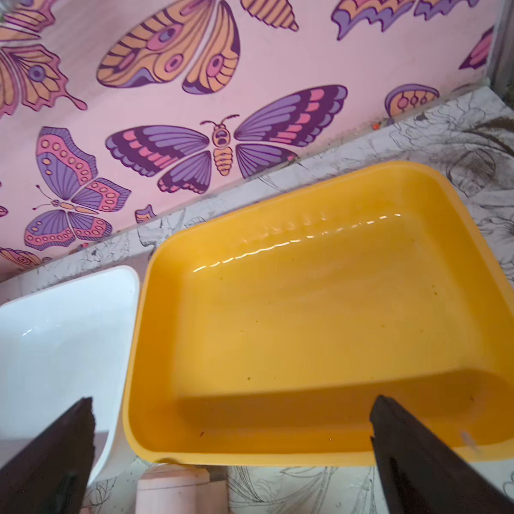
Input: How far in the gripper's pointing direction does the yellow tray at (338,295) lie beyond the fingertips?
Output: That'd be 8.5 inches.
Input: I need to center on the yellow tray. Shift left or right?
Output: Right, I think.
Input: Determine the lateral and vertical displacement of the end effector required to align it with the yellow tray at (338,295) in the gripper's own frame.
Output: Shift 4.7 inches right and 4.0 inches down.
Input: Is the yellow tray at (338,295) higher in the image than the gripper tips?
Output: Yes.
